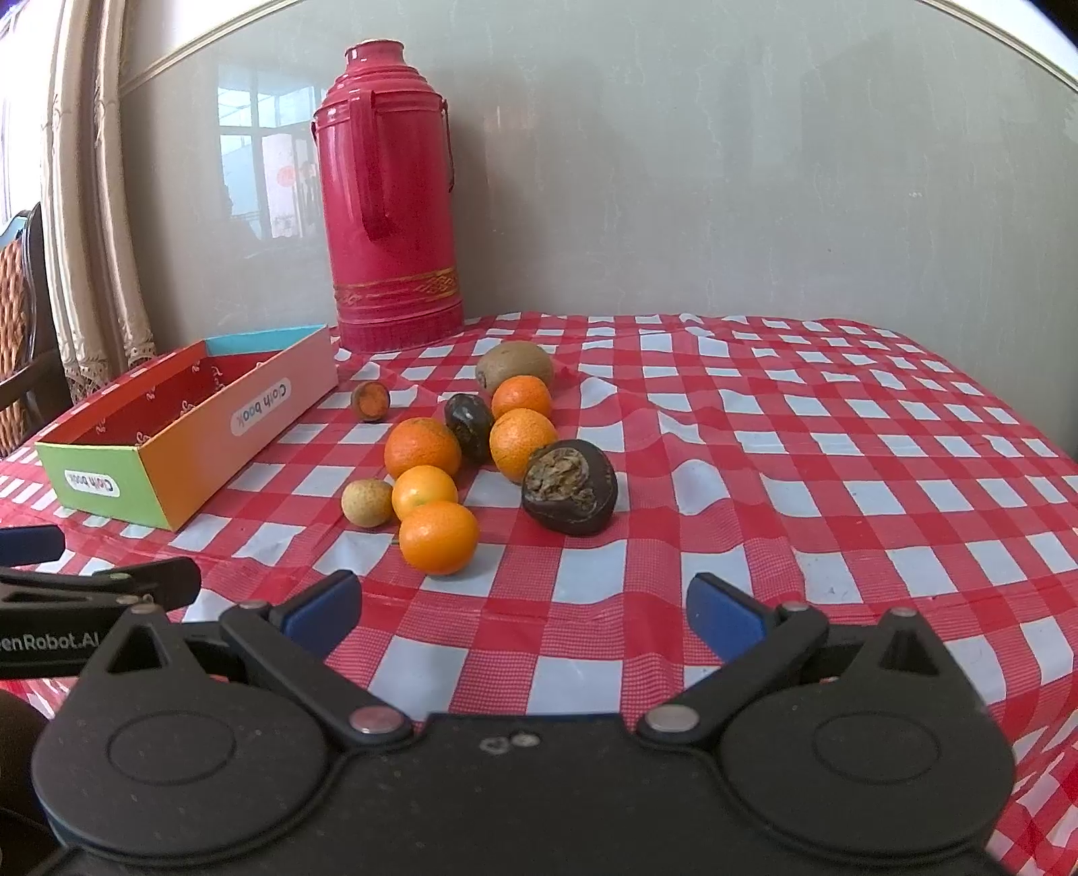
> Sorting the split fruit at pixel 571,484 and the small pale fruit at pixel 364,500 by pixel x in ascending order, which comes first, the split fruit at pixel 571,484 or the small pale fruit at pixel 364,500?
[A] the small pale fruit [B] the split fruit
A
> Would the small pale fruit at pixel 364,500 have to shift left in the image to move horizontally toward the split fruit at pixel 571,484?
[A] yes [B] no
B
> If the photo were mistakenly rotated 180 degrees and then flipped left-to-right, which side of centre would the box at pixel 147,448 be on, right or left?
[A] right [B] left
B
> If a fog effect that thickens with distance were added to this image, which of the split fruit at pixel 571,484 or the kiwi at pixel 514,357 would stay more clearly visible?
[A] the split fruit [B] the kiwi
A
